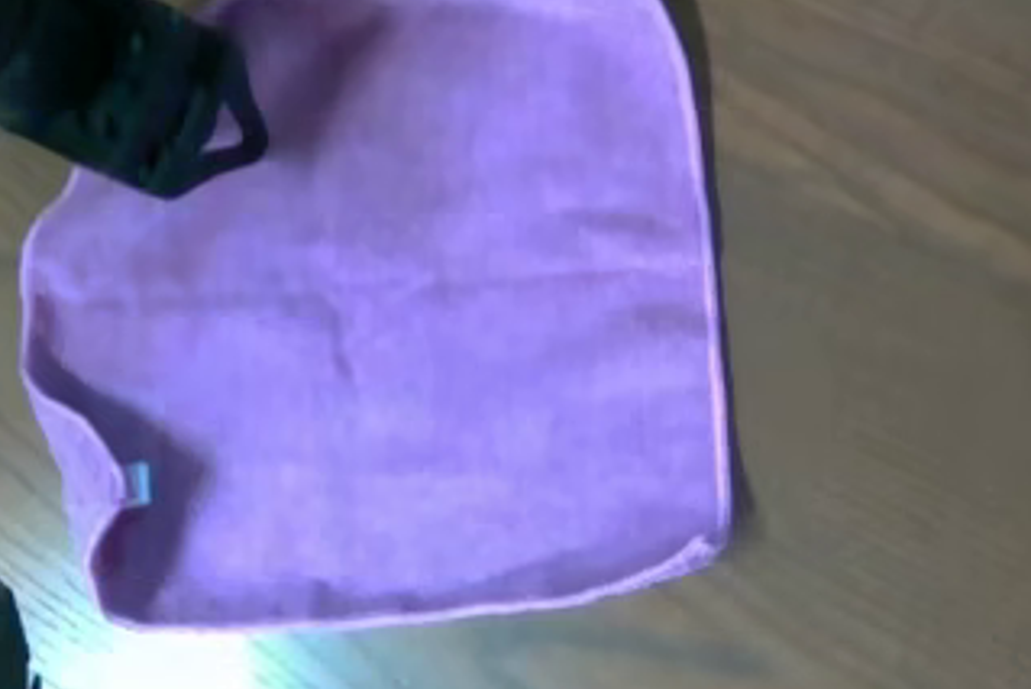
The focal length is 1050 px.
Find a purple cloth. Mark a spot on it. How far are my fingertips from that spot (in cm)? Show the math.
Where the fingertips would meet: pixel (514, 659), depth: about 9.5 cm
Purple cloth: pixel (373, 354), depth: about 44.6 cm
Forward = object depth - fingertip depth = 44.6 - 9.5 = 35.1 cm
Right of the fingertips: about -6.1 cm
Down from the fingertips: about -0.1 cm
Straight-line distance = sqrt(forward^2 + right^2 + down^2) = sqrt(35.1^2 + (-6.1)^2 + (-0.1)^2) = 35.6 cm
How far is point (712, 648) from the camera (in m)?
0.400
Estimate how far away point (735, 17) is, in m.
0.466
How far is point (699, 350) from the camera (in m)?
0.429
